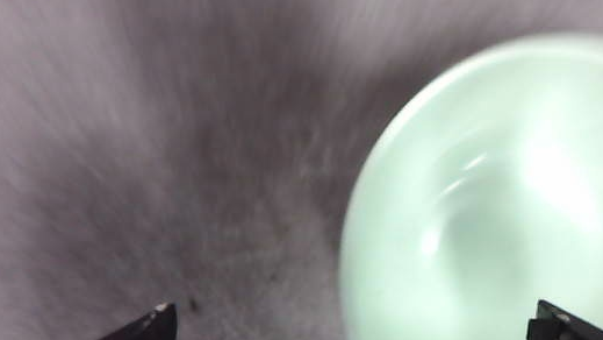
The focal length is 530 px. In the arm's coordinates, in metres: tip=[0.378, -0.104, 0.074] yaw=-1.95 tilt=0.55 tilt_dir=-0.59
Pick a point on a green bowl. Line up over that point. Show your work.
Green bowl: at (550, 171)
Going straight down, the gripper lands at: (350, 319)
Error right in the picture ~ 0.082 m
Error up in the picture ~ 0.054 m
Picture right, in the arm's axes = (cos(yaw), sin(yaw)) = (cos(-1.95), sin(-1.95)) = (-0.370, -0.929)
Picture up, in the arm's axes = (-sin(yaw), cos(yaw)) = (0.929, -0.370)
Move = error right * picture right + error up * picture up = 0.082 * (-0.370, -0.929) + 0.054 * (0.929, -0.370) = (0.020, -0.096) m
New position = tip + move = (0.378, -0.104) + (0.020, -0.096) = (0.398, -0.200) m
Distance to move = sqrt(0.020**2 + (-0.096)**2) = 0.098 m
Lined up before moving (within 0.02 m)? 0.098 >= 0.02, so no
